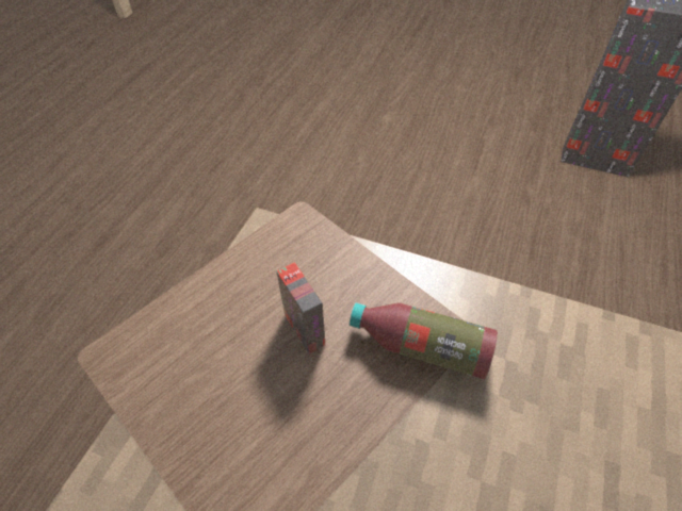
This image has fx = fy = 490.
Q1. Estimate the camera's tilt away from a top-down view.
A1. 38°

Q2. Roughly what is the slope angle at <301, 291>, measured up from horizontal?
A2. 0°

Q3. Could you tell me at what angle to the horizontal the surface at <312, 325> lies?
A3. 90°

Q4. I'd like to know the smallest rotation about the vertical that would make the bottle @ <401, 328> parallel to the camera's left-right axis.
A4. 19°

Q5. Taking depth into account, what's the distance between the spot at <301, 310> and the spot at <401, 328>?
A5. 12.0 centimeters

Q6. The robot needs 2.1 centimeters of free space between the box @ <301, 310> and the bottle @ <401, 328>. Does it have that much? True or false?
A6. true

